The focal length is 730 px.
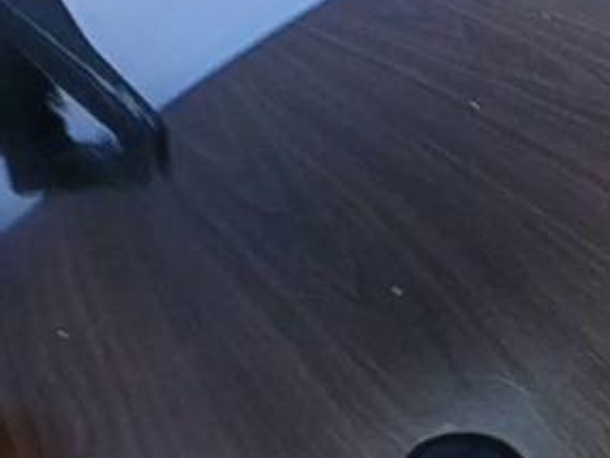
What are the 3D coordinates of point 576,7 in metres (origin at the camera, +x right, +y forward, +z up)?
(0.194, 0.492, 0.167)

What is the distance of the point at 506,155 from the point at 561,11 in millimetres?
161

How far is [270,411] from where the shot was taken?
0.356 metres

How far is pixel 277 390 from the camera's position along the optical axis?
36.4cm

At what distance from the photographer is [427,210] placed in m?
0.406

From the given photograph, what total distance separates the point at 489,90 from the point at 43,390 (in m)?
0.351

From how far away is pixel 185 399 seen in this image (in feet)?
1.275

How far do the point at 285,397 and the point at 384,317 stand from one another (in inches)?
2.52

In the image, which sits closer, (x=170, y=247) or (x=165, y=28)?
(x=170, y=247)

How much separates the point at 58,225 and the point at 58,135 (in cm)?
41.3

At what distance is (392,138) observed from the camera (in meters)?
0.468

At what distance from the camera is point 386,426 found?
12.56 inches

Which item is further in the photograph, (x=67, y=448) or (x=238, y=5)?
(x=238, y=5)

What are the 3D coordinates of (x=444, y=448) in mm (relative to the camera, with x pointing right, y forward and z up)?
(18, 92, -29)

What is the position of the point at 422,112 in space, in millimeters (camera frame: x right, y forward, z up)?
(77, 475, 78)

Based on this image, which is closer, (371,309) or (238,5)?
(371,309)

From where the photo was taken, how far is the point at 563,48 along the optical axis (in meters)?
0.462

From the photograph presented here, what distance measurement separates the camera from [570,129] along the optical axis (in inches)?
15.82

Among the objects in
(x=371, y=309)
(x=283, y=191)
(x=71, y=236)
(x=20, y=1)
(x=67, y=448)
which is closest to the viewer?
(x=20, y=1)

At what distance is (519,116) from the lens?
429 millimetres

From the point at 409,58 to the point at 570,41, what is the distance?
121 mm

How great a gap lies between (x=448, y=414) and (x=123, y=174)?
0.199 metres

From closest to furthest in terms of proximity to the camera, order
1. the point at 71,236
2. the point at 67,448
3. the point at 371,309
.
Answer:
the point at 371,309
the point at 67,448
the point at 71,236
